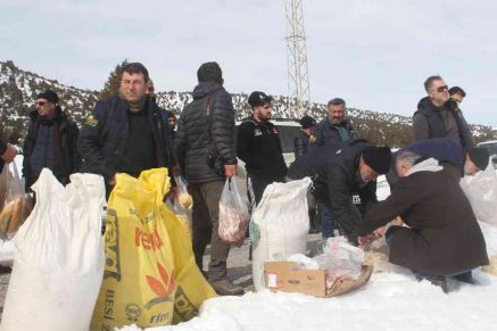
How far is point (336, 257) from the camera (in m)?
3.81
